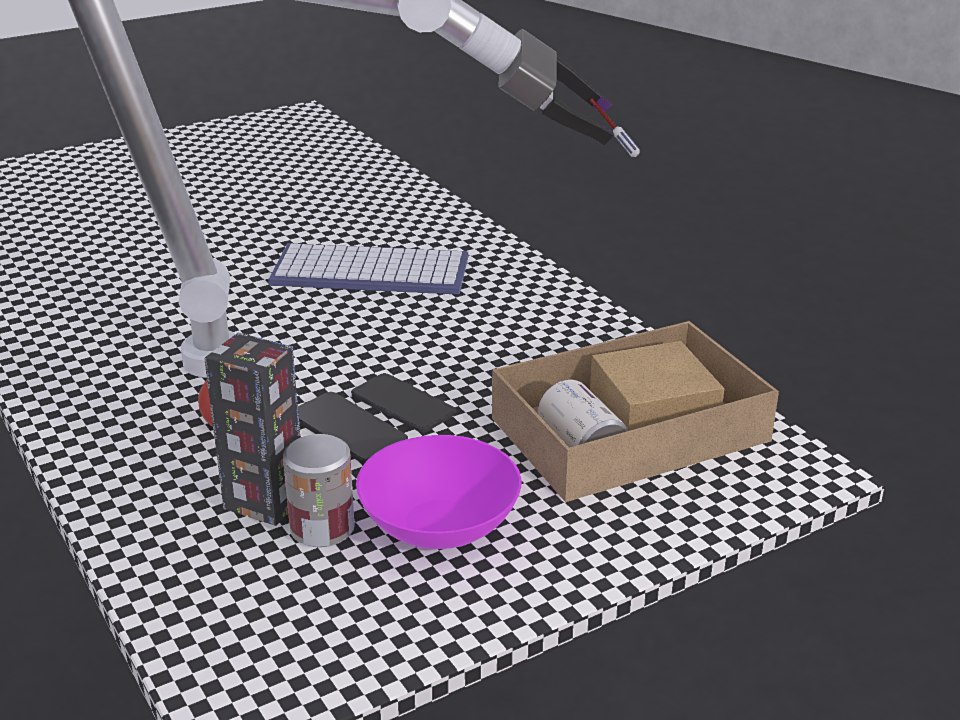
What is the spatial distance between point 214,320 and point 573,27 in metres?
4.11

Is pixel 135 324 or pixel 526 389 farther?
pixel 135 324

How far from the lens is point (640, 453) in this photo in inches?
59.45

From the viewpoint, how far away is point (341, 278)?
1961mm

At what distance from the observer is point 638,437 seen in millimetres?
1496

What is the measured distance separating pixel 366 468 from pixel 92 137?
324.9 cm

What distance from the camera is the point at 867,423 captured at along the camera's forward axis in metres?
2.82

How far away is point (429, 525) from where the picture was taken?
1.45 m

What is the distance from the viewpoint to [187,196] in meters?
1.63

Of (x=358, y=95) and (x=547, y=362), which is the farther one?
(x=358, y=95)

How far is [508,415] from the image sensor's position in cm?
159.5

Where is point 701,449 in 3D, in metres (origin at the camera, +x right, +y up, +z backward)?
(0.274, -0.111, -1.554)

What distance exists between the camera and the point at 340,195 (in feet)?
7.47

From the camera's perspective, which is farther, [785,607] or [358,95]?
[358,95]

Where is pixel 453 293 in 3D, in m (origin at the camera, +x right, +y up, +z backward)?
(-0.041, 0.103, -1.944)

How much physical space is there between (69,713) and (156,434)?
717mm

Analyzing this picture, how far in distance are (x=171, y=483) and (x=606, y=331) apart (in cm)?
67.5
